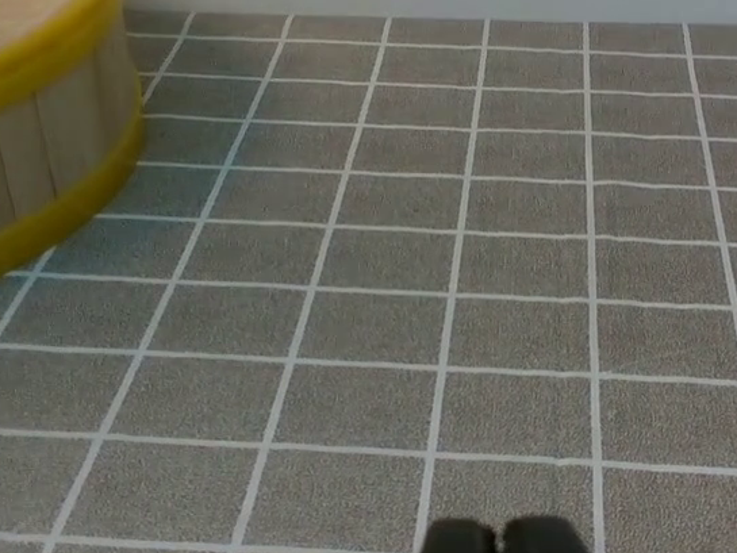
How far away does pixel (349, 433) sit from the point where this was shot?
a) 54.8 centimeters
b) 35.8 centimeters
b) 35.8 centimeters
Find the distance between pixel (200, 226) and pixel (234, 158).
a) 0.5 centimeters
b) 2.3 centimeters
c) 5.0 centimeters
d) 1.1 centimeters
c) 5.0 centimeters
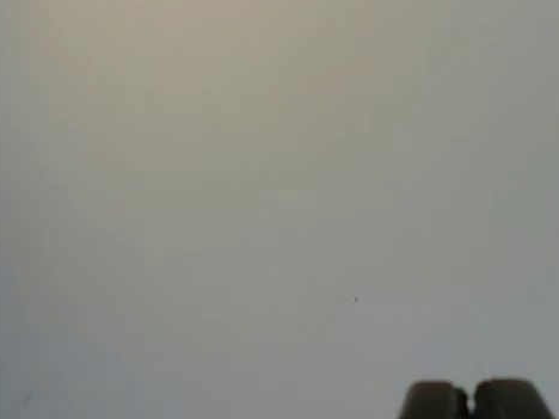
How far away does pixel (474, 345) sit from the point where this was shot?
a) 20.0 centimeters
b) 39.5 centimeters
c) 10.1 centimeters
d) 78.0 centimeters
d) 78.0 centimeters
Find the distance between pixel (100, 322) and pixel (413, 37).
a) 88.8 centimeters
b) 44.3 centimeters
b) 44.3 centimeters
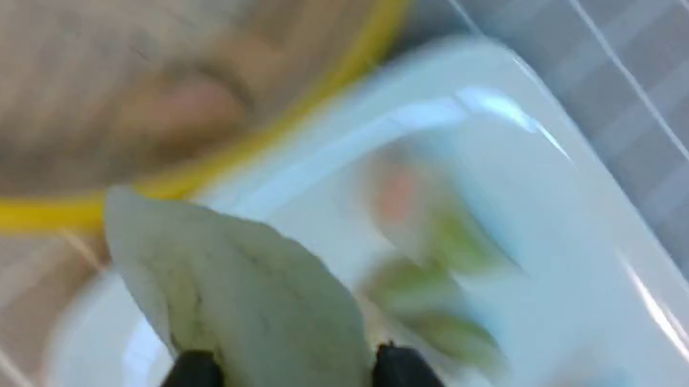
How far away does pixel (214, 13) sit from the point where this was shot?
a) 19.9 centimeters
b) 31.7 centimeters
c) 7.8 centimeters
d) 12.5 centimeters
b) 31.7 centimeters
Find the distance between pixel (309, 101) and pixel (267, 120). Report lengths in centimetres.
1.5 centimeters.
